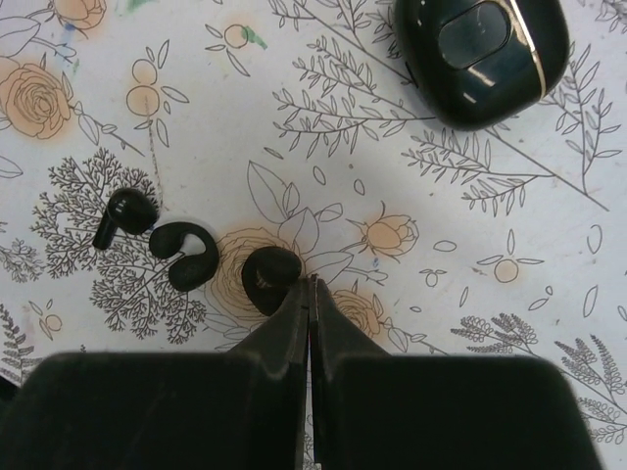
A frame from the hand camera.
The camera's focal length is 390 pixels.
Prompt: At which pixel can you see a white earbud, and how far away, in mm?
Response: I can't find the white earbud in this picture.

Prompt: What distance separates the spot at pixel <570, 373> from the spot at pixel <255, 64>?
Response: around 172 mm

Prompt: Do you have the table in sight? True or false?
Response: true

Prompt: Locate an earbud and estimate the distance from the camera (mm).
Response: <269, 273>, 147 mm

